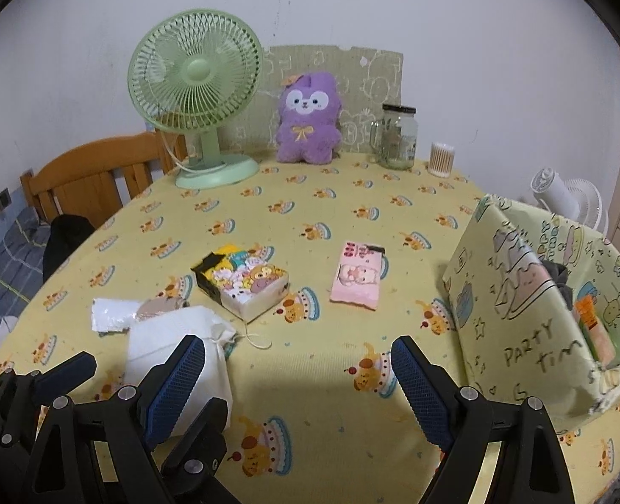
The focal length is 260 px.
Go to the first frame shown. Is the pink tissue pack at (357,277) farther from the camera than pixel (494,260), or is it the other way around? pink tissue pack at (357,277)
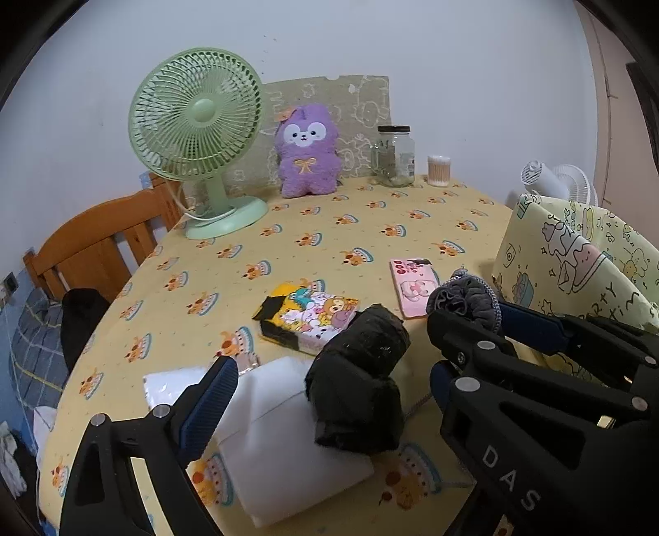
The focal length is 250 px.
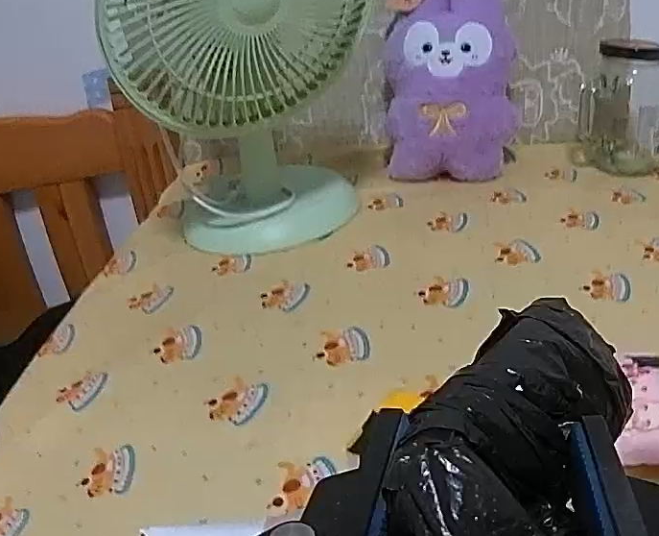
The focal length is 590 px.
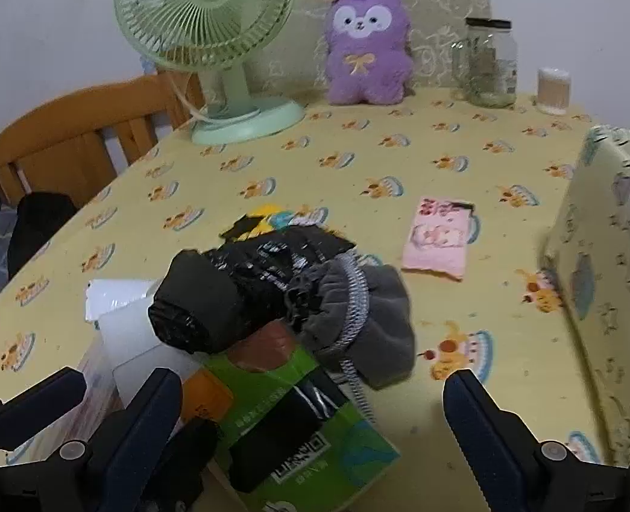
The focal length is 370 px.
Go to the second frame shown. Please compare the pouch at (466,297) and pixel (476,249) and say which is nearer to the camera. pouch at (466,297)
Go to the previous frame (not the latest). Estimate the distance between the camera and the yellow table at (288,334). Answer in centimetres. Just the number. 39.7
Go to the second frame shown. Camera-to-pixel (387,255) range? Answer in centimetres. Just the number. 29.0
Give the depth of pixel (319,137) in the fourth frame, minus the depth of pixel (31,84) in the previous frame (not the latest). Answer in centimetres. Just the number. -26.9
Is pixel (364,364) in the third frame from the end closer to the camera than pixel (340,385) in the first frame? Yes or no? yes
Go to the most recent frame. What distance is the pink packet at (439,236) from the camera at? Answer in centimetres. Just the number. 23.5
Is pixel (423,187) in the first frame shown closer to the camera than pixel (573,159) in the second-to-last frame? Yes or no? yes
